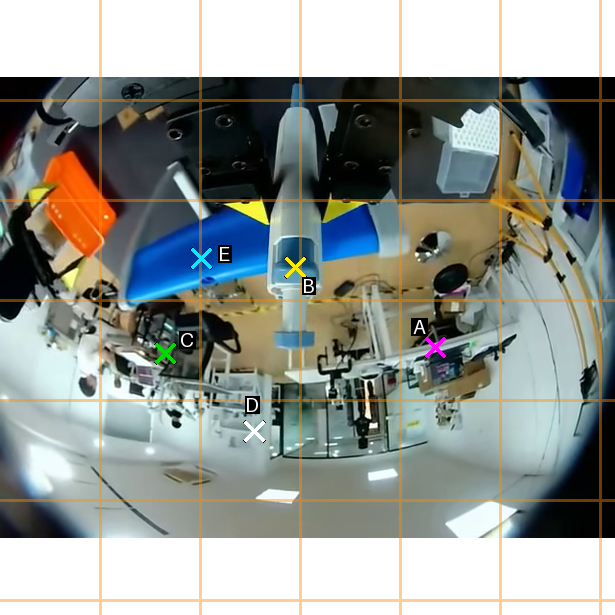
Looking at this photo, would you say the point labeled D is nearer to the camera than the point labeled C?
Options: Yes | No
No
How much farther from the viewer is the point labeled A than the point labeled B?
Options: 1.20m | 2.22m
1.20m
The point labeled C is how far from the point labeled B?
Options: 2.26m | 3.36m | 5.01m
2.26m
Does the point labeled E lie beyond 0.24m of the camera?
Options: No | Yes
No
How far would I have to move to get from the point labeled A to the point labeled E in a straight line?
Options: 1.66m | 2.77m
1.66m
